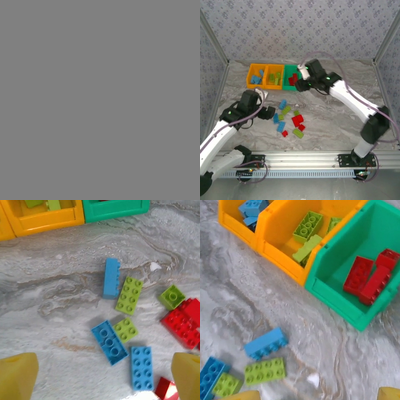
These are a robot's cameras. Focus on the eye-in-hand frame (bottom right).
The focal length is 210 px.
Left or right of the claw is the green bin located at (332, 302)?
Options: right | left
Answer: right
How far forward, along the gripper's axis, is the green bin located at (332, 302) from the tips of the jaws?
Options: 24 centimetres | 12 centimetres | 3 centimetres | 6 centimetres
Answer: 24 centimetres
